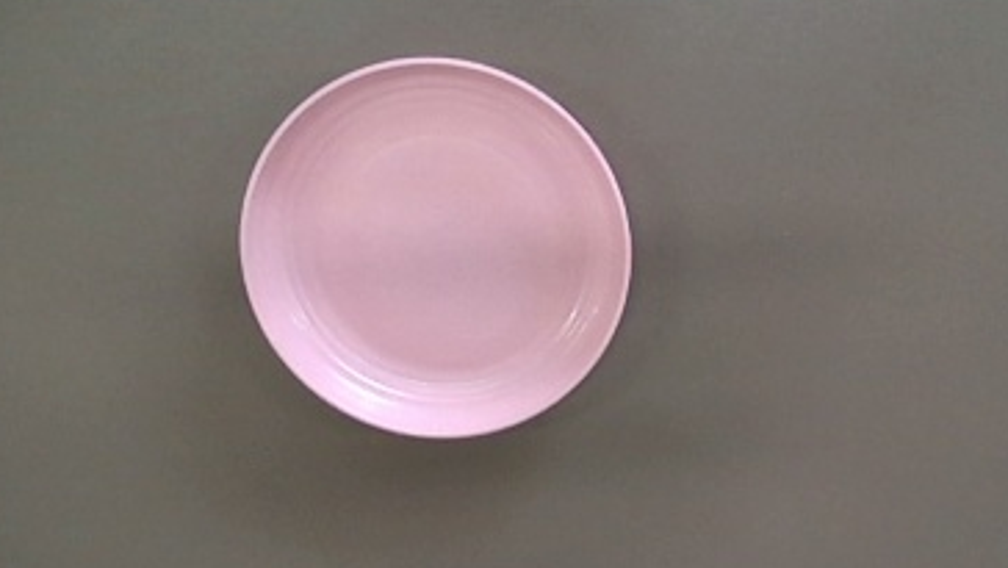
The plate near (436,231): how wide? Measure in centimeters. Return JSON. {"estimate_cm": 19.9}
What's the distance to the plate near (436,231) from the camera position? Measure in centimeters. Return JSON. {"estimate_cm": 56.8}
